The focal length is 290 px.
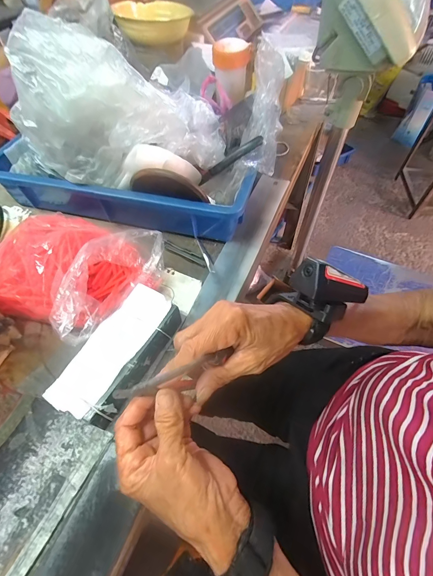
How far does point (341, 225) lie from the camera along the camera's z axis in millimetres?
1388

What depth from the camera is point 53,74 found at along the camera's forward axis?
0.334 m

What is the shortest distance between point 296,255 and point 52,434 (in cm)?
86.3

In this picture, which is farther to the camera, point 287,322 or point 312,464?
point 312,464

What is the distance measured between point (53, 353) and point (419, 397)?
1.303 feet

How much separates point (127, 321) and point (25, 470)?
0.585ft

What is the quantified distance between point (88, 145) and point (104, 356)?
28.8 cm

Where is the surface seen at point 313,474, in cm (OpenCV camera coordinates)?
(11.2, 21.5, 33.5)

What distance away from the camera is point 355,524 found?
10.31 inches

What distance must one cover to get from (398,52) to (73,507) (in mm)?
674

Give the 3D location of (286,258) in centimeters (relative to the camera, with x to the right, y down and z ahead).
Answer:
(31.1, -13.3, 129.4)

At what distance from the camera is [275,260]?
4.173 feet

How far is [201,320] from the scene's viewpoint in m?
0.244

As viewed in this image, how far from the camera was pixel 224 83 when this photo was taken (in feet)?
1.909

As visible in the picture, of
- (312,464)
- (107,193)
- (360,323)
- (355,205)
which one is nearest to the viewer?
(360,323)

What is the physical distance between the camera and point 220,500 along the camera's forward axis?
0.663 feet

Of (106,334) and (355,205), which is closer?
(106,334)

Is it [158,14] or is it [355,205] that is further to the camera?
[355,205]

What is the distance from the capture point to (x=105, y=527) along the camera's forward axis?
0.261 metres

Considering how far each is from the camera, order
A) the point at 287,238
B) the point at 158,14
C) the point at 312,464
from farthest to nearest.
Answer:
the point at 287,238, the point at 158,14, the point at 312,464

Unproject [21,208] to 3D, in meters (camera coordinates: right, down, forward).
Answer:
(-0.343, -0.140, 0.513)

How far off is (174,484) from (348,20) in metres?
0.586

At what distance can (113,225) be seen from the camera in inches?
19.45
